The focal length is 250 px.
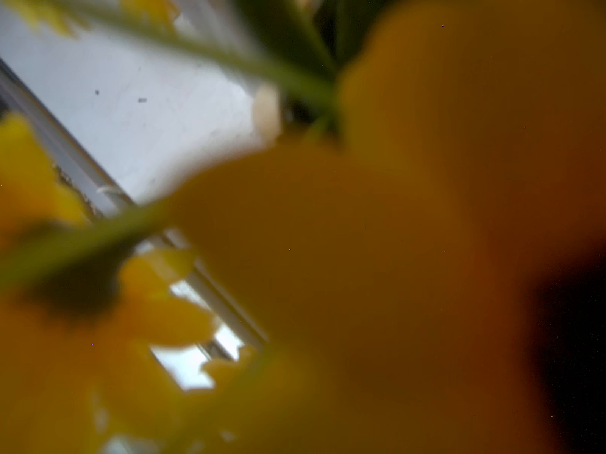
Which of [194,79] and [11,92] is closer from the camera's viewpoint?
[194,79]

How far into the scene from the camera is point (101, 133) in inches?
6.66

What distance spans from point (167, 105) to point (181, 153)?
0.03 metres

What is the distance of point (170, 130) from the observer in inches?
6.20

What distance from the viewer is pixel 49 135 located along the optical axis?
7.02 inches

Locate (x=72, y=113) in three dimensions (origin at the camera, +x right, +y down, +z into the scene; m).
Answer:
(-0.154, -0.071, 0.176)

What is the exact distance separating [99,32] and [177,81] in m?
0.07

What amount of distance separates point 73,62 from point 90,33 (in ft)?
0.07

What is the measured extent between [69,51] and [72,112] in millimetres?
43

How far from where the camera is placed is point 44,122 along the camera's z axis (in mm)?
180

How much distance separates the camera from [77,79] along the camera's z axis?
0.18 m

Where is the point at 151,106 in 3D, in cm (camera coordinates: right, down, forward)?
(-9.4, -7.1, 16.3)

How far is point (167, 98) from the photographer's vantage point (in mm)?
161

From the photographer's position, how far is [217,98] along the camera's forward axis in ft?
0.50

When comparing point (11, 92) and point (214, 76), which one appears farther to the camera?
point (11, 92)

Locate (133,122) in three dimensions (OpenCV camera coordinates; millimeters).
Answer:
(-106, -62, 164)

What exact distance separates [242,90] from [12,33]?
197mm

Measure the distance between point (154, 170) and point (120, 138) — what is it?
3.5 cm

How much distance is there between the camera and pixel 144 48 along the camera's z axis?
169 mm

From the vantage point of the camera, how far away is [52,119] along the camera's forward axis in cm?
17.9
